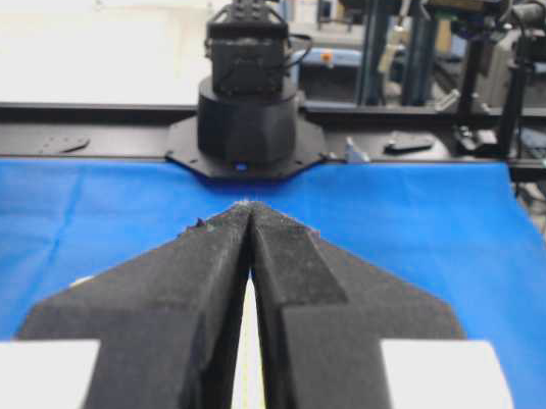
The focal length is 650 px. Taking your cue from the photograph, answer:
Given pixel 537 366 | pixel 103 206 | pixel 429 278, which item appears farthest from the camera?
pixel 103 206

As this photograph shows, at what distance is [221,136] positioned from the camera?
742 mm

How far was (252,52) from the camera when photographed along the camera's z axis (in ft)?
2.27

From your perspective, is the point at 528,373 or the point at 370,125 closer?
the point at 528,373

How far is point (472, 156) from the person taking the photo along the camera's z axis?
817 millimetres

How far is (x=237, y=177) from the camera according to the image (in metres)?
0.73

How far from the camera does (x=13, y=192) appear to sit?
709mm

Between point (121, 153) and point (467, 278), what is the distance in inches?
28.35

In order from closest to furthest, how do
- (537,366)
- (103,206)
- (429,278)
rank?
(537,366) < (429,278) < (103,206)

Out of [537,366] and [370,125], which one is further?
[370,125]

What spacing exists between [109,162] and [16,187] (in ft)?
0.36

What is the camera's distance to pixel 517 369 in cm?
9.0

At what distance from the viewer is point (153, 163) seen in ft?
2.52

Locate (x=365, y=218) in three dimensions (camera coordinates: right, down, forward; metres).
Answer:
(0.096, 0.015, 0.679)

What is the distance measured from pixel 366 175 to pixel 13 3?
3.49 meters

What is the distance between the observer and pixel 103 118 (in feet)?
2.87

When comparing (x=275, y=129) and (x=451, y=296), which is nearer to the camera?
(x=451, y=296)

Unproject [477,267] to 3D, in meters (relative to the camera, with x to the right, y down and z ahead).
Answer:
(0.035, 0.011, 0.113)

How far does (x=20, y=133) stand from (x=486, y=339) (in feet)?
2.73

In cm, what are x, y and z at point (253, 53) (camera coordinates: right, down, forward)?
(-2.1, -16.2, 69.4)

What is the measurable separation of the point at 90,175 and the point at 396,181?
0.35 meters

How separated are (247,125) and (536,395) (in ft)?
2.13

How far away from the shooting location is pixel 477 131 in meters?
0.85
